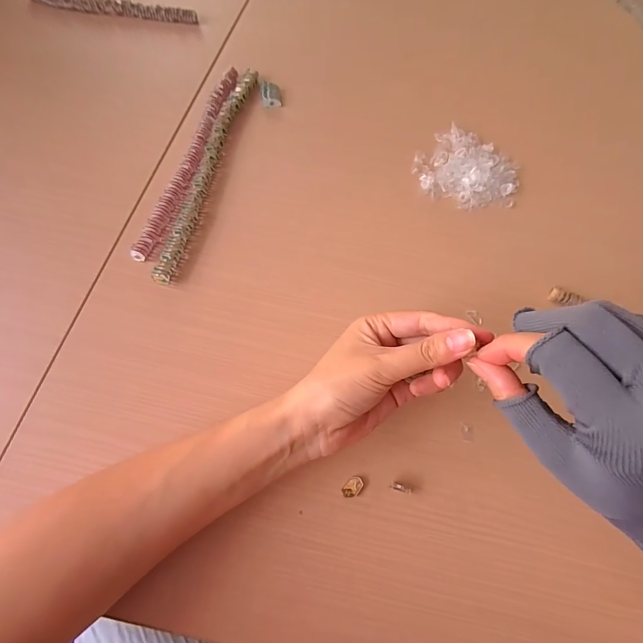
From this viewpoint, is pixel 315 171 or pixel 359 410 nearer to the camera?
pixel 359 410

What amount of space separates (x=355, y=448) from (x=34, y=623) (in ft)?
0.656

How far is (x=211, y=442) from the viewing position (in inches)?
8.37

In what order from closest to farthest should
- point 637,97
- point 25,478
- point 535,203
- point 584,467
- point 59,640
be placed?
point 584,467 < point 59,640 < point 25,478 < point 535,203 < point 637,97

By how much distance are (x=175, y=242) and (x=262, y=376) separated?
147 mm

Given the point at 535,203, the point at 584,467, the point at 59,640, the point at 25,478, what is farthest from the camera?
the point at 535,203

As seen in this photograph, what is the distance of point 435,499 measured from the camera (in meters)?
0.253

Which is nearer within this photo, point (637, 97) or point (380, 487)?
point (380, 487)

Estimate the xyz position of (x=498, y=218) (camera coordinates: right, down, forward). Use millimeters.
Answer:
(185, -108, 367)

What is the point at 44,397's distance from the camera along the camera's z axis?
0.276 metres

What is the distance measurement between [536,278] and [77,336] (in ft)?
1.362

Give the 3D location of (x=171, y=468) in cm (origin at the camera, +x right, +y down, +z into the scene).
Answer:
(-8.8, 8.6, 20.6)

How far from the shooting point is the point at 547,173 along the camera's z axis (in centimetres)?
38.7

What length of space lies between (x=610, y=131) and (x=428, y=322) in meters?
0.410

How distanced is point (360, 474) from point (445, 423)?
0.080 metres

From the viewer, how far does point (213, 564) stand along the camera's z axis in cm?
22.9

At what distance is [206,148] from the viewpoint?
0.360 metres

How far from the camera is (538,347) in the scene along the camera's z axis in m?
0.163

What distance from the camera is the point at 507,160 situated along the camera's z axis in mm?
387

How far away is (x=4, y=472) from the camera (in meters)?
0.257

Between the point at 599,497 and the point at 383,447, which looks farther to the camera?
the point at 383,447

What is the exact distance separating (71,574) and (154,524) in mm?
43

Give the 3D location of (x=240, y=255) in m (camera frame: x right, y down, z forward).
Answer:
(-0.077, -0.063, 0.333)
